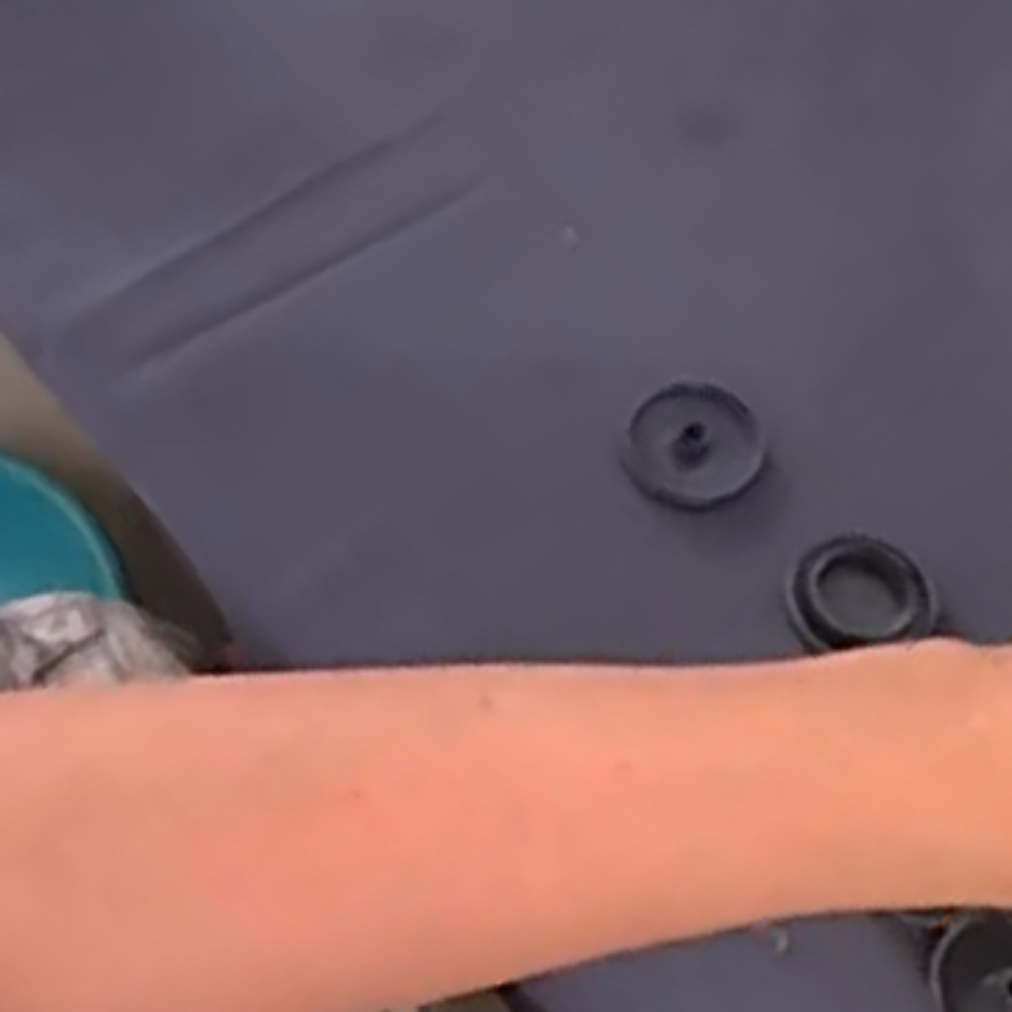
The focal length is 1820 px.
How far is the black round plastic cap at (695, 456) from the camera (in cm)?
45.8
